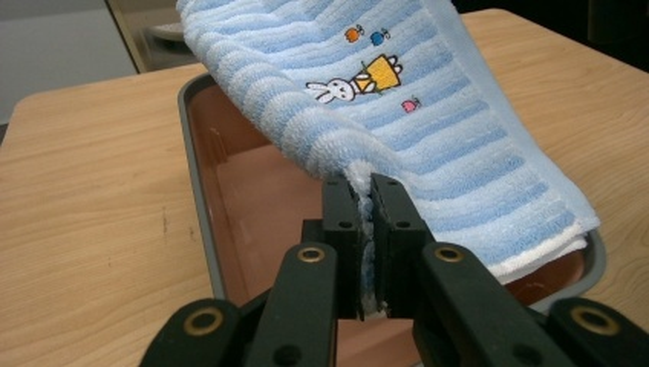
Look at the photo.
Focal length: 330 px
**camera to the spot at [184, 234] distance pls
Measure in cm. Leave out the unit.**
27.7

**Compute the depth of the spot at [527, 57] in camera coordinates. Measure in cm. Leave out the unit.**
49.9

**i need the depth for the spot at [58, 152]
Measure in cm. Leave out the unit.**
34.9

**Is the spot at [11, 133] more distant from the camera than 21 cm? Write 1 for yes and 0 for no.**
1

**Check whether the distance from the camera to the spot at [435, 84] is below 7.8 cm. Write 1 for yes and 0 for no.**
0

